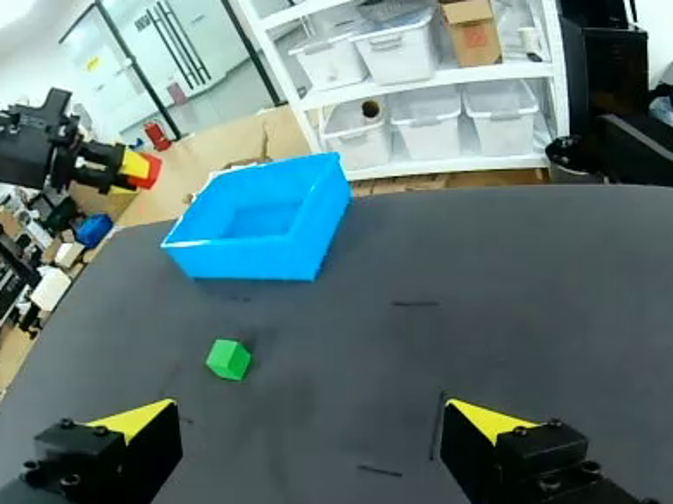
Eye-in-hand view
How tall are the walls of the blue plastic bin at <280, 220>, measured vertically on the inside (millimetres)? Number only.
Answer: 69
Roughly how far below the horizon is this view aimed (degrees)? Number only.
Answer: 39
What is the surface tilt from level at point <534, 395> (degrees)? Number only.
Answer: 0
